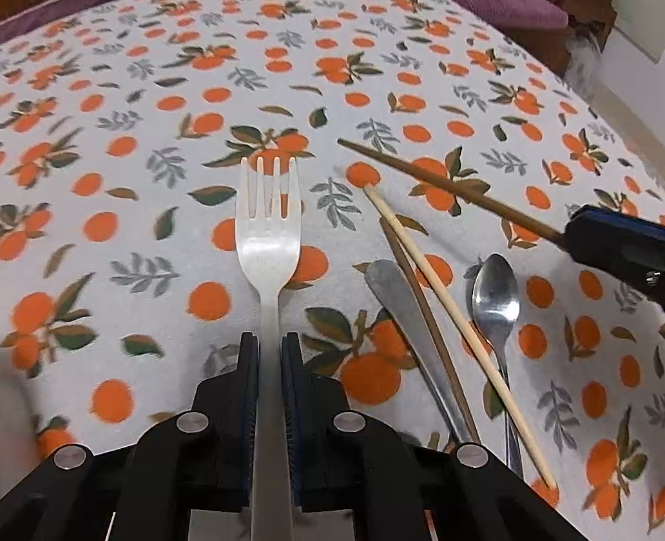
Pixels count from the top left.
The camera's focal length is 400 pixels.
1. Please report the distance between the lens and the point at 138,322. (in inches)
about 6.8in
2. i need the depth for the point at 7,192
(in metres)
about 0.202m
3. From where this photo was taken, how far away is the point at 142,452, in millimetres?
about 66mm
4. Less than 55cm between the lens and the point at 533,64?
yep
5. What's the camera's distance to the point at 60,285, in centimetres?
about 17.5cm
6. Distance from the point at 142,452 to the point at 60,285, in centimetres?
about 15.5cm
